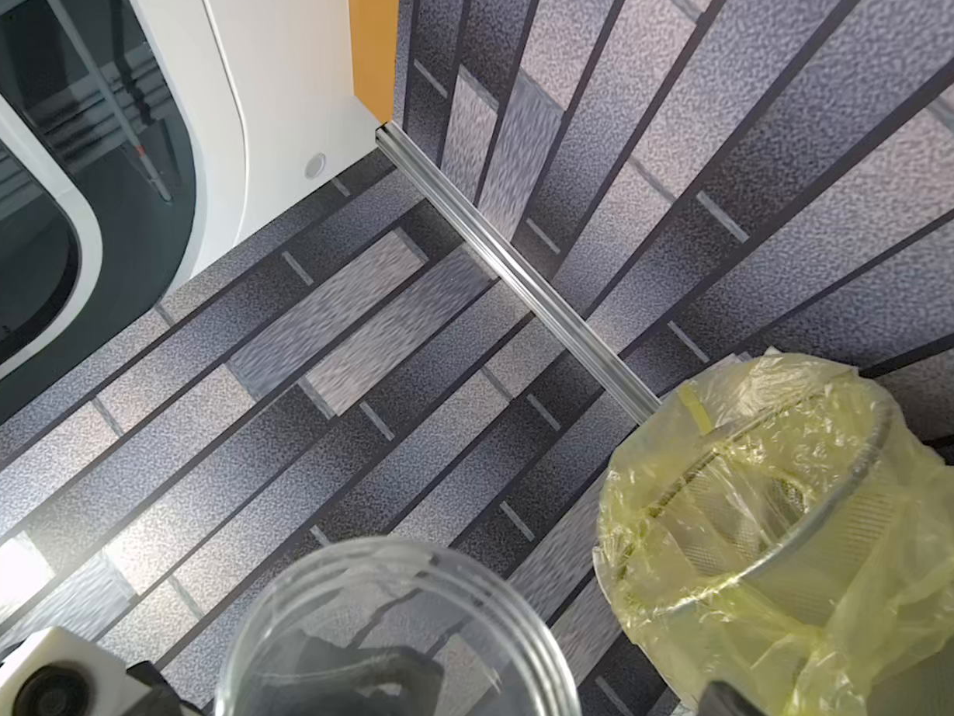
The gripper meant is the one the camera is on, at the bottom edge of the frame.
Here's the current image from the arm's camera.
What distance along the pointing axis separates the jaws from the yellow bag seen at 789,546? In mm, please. Around 175 mm to go.
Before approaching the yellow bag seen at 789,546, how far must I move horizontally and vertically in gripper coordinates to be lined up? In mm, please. It's 202 mm to the right and 107 mm down.
